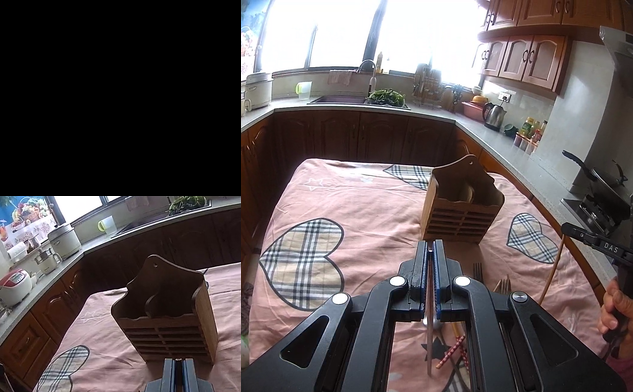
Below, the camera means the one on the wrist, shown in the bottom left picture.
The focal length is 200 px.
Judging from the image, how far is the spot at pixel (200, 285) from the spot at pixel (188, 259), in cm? 118.0 centimeters
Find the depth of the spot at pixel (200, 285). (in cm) 27.2 centimeters
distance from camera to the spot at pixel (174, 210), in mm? 1410 millimeters
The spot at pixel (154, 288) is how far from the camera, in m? 0.331 meters
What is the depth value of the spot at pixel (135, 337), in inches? 13.5 inches
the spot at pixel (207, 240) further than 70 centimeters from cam yes
